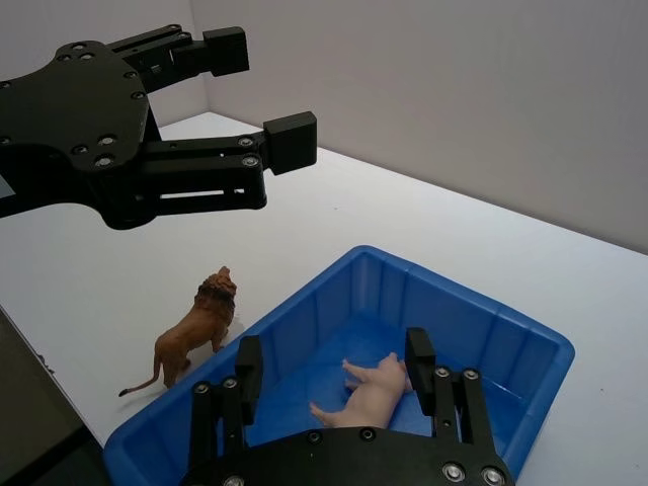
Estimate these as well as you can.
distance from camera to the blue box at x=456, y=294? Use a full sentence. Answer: The photo places the blue box at x=456, y=294 at a depth of 29.8cm.
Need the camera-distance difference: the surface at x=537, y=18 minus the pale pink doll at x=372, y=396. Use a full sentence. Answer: The extra depth of the surface at x=537, y=18 over the pale pink doll at x=372, y=396 is 13.2cm.
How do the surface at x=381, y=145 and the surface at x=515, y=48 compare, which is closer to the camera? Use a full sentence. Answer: When the surface at x=381, y=145 and the surface at x=515, y=48 are compared by distance to the camera, the closer is the surface at x=515, y=48.
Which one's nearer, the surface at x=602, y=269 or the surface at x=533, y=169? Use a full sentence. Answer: Of the surface at x=602, y=269 and the surface at x=533, y=169, the camera is closer to the surface at x=602, y=269.
